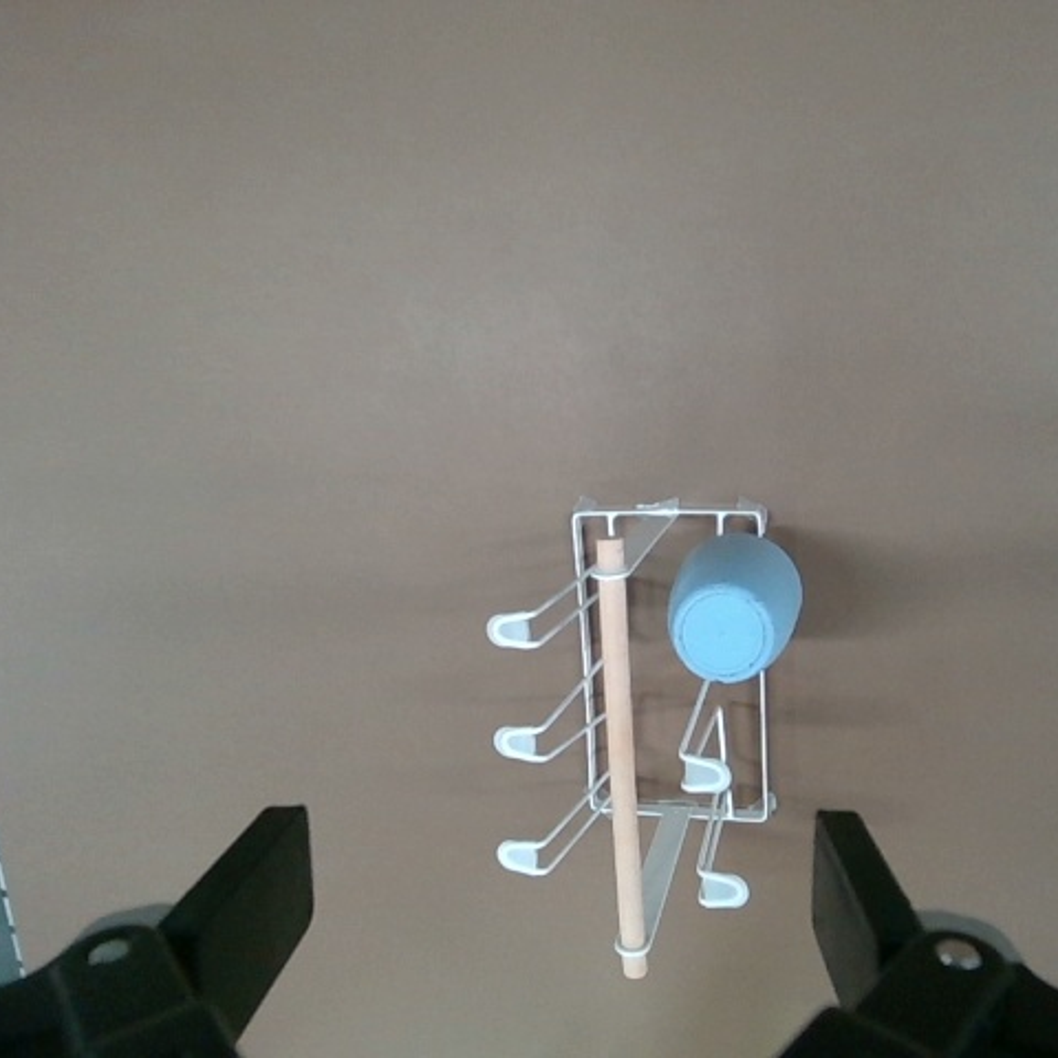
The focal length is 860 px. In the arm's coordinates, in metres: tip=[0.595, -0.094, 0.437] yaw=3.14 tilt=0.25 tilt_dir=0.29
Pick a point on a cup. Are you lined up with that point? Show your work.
Cup: at (735, 609)
Spot straight below the gripper: (735, 557)
Error right in the picture ≈ 0.004 m
Error up in the picture ≈ -0.018 m
Picture right, in the arm's axes = (cos(yaw), sin(yaw)) = (cos(3.14), sin(3.14)) = (-1.000, 0.002)
Picture up, in the arm's axes = (-sin(yaw), cos(yaw)) = (-0.002, -1.000)
Move = error right × picture right + error up × picture up = 0.004 × (-1.000, 0.002) + (-0.018) × (-0.002, -1.000) = (-0.004, 0.018) m
New position = tip + move = (0.595, -0.094) + (-0.004, 0.018) = (0.591, -0.076) m
Length of the move = √((-0.004)² + 0.018²) = 0.018 m
Lined up (within 0.02 m)? 0.018 < 0.02, so yes
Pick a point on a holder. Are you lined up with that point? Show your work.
Holder: at (618, 750)
Spot straight below the gripper: (735, 557)
Error right in the picture ≈ -0.055 m
Error up in the picture ≈ -0.094 m
Picture right, in the arm's axes = (cos(yaw), sin(yaw)) = (cos(3.14), sin(3.14)) = (-1.000, 0.002)
Picture up, in the arm's axes = (-sin(yaw), cos(yaw)) = (-0.002, -1.000)
Move = error right × picture right + error up × picture up = -0.055 × (-1.000, 0.002) + (-0.094) × (-0.002, -1.000) = (0.055, 0.094) m
New position = tip + move = (0.595, -0.094) + (0.055, 0.094) = (0.650, 0.000) m
Length of the move = √(0.055² + 0.094²) = 0.109 m
Lined up (within 0.02 m)? 0.109 ≥ 0.02, so no
